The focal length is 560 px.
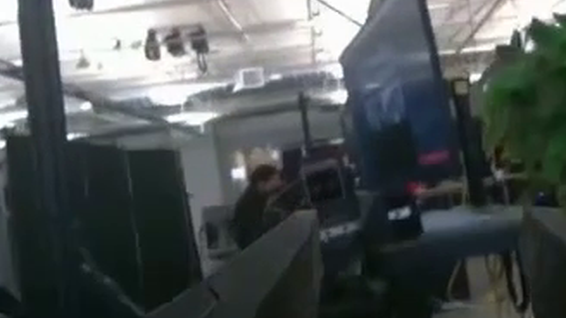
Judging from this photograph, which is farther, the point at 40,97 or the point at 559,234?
the point at 40,97

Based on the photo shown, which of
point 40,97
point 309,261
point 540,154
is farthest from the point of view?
point 40,97

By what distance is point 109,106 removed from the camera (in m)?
4.968

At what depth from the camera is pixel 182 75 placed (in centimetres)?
494.8

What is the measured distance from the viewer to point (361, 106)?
1399 millimetres

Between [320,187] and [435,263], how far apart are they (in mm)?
617

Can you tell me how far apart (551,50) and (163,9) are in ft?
15.504

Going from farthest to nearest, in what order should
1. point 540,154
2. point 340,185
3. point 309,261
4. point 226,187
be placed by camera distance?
point 226,187 > point 340,185 > point 540,154 > point 309,261

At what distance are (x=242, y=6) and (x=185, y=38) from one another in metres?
0.580

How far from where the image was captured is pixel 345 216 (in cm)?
62.8

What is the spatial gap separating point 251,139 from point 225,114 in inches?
12.09

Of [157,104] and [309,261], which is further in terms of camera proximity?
[157,104]

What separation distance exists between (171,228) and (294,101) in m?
1.480

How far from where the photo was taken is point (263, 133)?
16.172 ft

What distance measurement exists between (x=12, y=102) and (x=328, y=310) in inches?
151.13

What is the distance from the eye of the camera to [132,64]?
4.941 metres

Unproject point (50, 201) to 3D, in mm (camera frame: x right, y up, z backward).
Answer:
(-293, -53, -774)

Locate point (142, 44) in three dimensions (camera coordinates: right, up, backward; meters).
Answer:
(-1.167, 0.976, -4.939)

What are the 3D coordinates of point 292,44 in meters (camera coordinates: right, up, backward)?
(0.094, 1.006, -4.926)

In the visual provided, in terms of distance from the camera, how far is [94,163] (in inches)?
173.17

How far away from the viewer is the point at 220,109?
496.5 centimetres

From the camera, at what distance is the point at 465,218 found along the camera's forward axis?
1289 millimetres
